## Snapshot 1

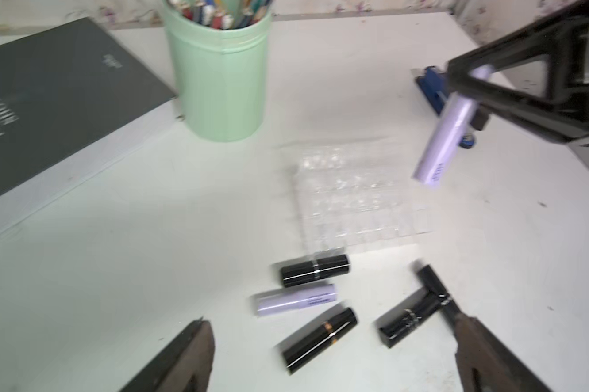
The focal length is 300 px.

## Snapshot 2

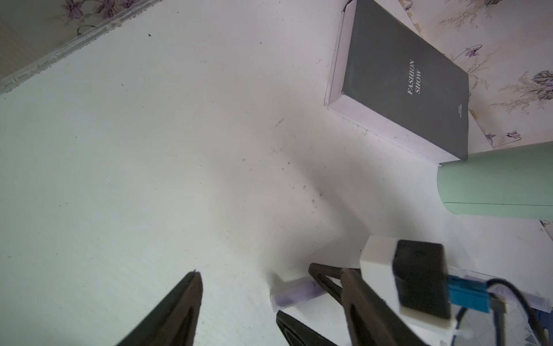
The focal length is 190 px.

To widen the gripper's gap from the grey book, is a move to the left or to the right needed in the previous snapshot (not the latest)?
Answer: right
